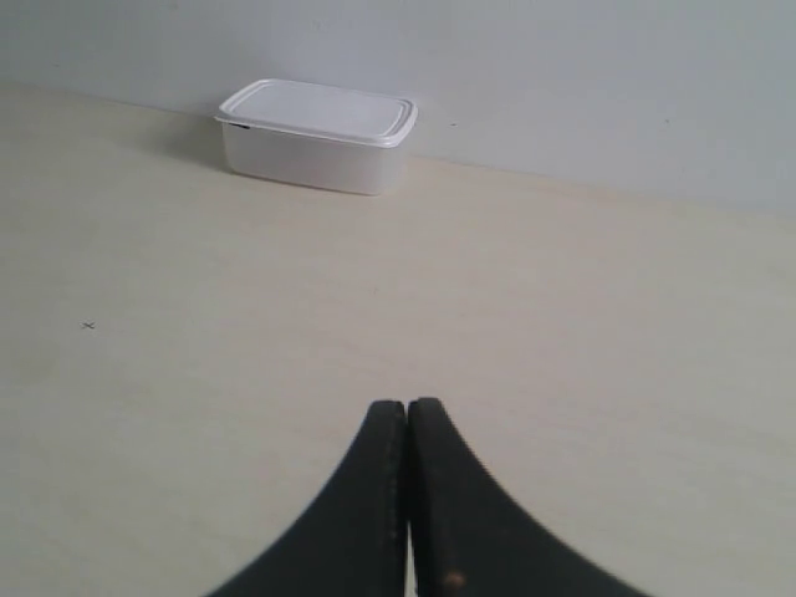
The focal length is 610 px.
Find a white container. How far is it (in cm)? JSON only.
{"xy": [302, 133], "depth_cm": 59.0}
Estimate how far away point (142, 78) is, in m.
0.76
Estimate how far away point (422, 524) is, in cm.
9.0
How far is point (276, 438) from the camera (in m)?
0.35
